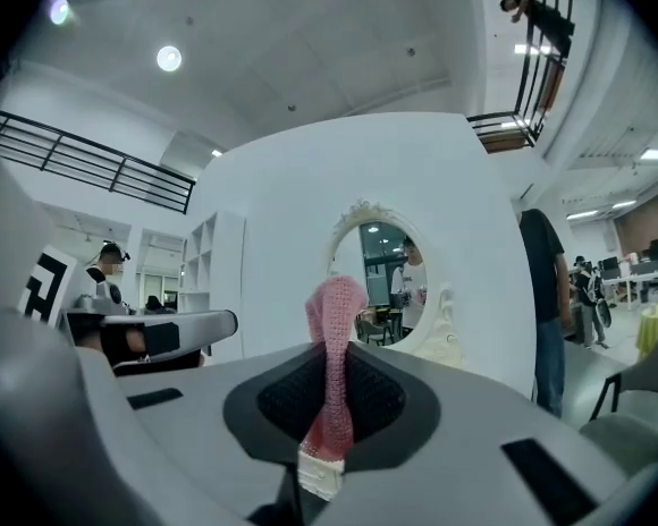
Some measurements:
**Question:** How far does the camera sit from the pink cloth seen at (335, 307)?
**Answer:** 105mm.

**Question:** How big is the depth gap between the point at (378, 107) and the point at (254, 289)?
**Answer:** 2277mm.

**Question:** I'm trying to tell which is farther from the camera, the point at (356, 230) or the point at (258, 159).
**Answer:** The point at (258, 159).

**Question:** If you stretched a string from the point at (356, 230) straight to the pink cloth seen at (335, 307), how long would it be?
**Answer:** 750mm.

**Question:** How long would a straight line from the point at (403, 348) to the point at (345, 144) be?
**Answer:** 1113mm.

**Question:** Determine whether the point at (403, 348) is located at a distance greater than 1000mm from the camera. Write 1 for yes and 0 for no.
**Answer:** 0

